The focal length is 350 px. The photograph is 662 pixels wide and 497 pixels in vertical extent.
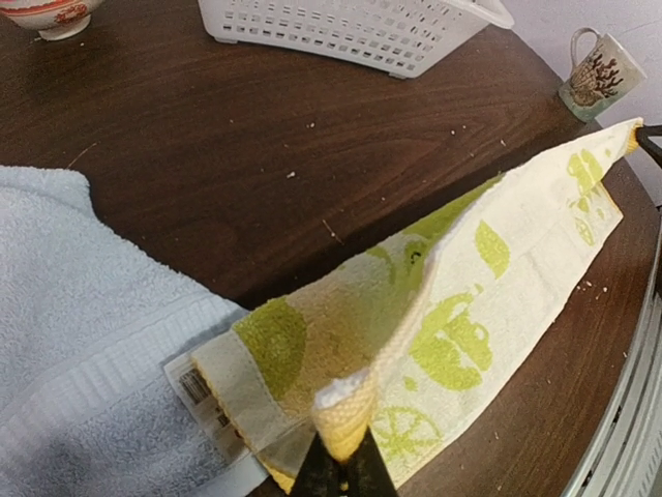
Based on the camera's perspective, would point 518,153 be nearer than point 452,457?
No

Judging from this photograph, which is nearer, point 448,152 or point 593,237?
point 448,152

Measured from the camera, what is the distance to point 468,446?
0.169 metres

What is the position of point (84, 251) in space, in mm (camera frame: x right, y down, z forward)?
(-108, -3, 120)

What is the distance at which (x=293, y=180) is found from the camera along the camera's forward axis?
202 millimetres

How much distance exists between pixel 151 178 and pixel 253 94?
0.097 m

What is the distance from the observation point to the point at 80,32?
19.7 cm

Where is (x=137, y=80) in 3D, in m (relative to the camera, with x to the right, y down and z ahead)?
(-0.143, -0.126, 0.195)

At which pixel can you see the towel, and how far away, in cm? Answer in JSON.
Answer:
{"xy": [486, 279], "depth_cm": 21.3}

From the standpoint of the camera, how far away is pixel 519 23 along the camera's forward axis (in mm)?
559

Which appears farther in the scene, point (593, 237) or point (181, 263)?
point (593, 237)

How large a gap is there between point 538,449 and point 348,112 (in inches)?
10.77

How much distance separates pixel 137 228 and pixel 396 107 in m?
0.216

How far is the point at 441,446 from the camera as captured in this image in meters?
0.160

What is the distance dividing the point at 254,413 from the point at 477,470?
0.434 ft

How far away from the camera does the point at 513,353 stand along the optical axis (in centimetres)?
20.2

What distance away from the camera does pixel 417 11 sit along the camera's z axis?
0.200 m

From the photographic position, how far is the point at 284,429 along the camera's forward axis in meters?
0.128
